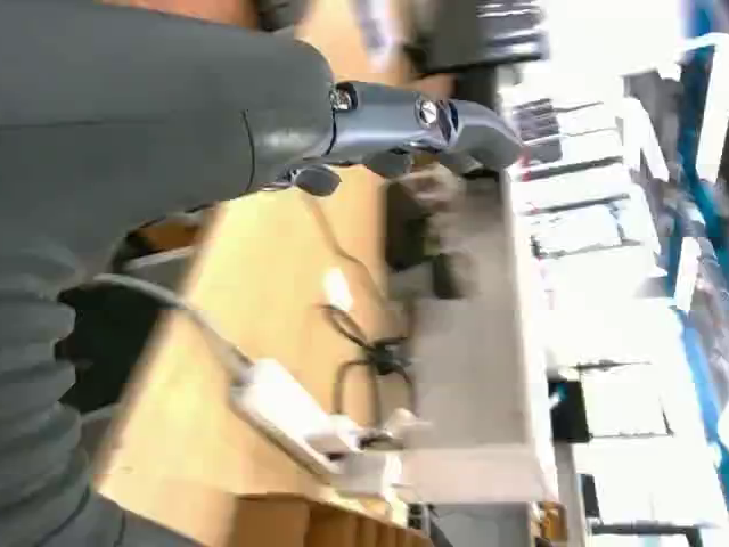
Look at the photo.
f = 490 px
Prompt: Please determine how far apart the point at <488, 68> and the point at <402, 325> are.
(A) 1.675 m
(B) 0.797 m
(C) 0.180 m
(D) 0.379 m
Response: B

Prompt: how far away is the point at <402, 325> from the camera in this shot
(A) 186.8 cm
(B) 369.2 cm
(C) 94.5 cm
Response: C

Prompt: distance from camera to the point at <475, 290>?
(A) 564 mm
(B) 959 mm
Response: B

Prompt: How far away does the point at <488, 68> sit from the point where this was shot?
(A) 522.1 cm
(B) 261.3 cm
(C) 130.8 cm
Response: C

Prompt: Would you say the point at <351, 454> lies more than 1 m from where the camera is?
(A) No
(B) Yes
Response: A

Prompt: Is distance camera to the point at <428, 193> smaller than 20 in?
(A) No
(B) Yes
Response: A

